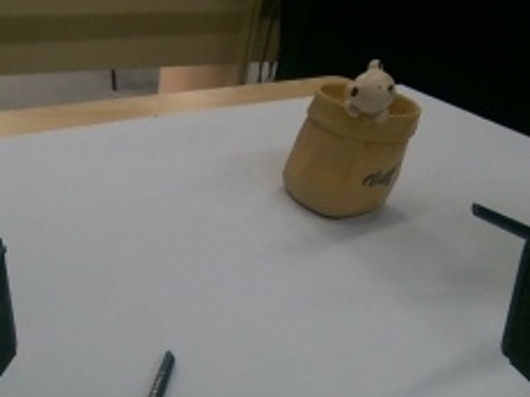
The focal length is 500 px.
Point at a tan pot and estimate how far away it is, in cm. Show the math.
Position in the image: (343, 166)
Opposite edges: (298, 130), (399, 169)
Apparent span = √((399 − 298)² + (169 − 130)²) = 108 px
Physical span ≈ 7.5 cm
Distance = focal length × physical span ÷ apparent span = 500 × 7.5 ÷ 108 = 34.7 cm
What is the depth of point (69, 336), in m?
0.230
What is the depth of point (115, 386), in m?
0.211
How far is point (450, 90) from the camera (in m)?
1.097
